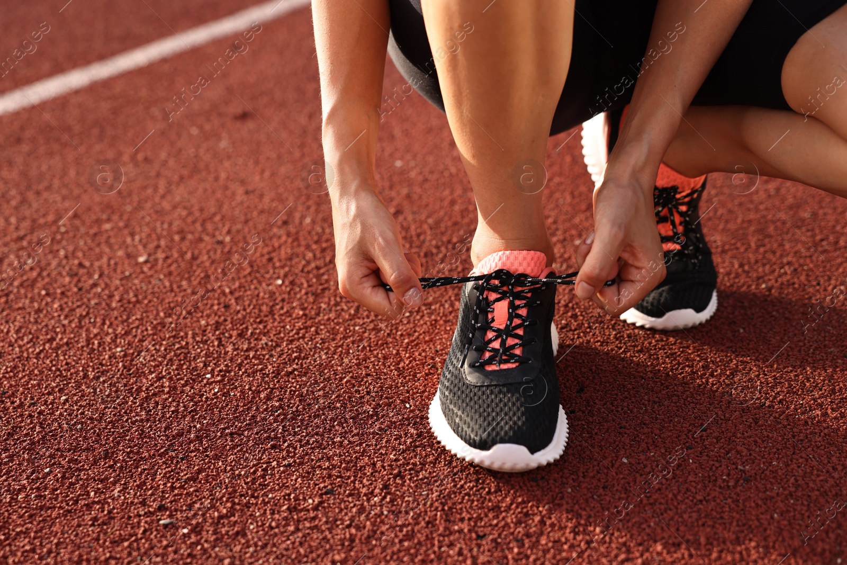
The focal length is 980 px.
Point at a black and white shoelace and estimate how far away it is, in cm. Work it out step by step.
Location: (514, 317)
Opposite edges: (387, 289), (612, 284)
Span in the image = √((612 - 387)² + (289 - 284)²) = 225 px
Physical span ≈ 18.4 cm
Distance from the camera = focal length · physical span / span in the image = 980 · 18.4 / 225 = 80.1 cm
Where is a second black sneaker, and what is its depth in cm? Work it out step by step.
Location: (674, 234)
Opposite edges: (612, 111), (700, 323)
Span in the image = √((700 - 612)² + (323 - 111)²) = 230 px
Physical span ≈ 21.4 cm
Distance from the camera = focal length · physical span / span in the image = 980 · 21.4 / 230 = 91.2 cm
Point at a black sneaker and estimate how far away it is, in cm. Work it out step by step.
Location: (503, 368)
Opposite edges: (496, 469), (512, 251)
Span in the image = √((512 - 496)² + (469 - 251)²) = 219 px
Physical span ≈ 17.7 cm
Distance from the camera = focal length · physical span / span in the image = 980 · 17.7 / 219 = 79.2 cm
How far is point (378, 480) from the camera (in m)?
0.780
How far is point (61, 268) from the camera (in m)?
1.078
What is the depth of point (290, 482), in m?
0.779
